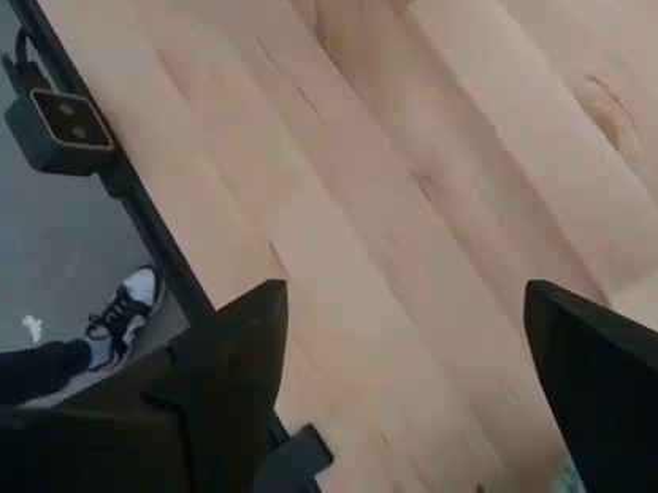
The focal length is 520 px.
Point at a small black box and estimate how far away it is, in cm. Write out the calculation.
Position in the image: (56, 122)
Opposite edges: (37, 89), (82, 174)
Size in the image = √((82 - 37)² + (174 - 89)²) = 96 px
Physical size ≈ 5.6 cm
Depth = focal length × physical size / size in the image = 520 × 5.6 / 96 = 30.3 cm
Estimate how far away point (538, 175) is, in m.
0.270
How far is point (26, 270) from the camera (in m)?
1.423
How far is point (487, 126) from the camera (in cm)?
27.8
